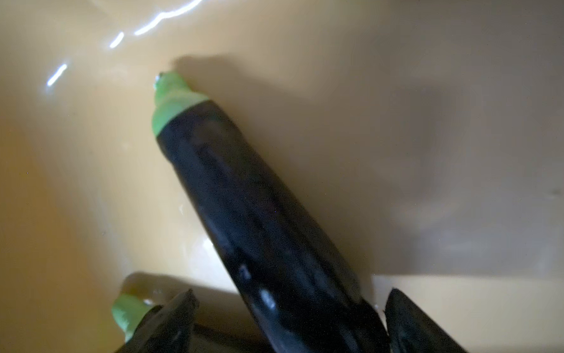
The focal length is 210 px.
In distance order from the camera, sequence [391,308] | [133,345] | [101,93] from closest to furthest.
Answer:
[133,345]
[391,308]
[101,93]

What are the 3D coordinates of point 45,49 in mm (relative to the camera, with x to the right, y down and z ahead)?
(-117, -59, 109)

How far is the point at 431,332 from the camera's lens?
2.63 inches

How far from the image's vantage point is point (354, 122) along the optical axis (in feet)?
0.298

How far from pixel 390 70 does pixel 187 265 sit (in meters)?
0.142

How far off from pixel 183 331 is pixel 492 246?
13.9 centimetres

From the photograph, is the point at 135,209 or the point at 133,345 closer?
the point at 133,345

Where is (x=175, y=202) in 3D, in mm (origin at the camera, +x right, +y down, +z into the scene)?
(-59, 14, 119)

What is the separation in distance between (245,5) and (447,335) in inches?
5.20

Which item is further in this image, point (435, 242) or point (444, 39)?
point (435, 242)

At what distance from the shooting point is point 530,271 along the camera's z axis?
9.3cm

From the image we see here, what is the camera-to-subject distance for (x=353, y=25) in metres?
0.082

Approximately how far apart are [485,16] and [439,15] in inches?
0.58

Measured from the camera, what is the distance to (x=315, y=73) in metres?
0.089

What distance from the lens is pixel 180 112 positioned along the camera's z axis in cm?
8.6

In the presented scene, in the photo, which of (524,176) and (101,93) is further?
(101,93)

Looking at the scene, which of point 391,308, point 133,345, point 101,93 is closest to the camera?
point 133,345

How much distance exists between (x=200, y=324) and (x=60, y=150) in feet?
0.418

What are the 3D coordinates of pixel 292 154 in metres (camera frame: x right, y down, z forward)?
(0.005, -0.010, 0.100)

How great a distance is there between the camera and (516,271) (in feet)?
0.311

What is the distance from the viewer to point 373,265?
0.107 metres

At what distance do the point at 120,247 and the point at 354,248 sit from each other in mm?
142

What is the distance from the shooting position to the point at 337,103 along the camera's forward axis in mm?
90
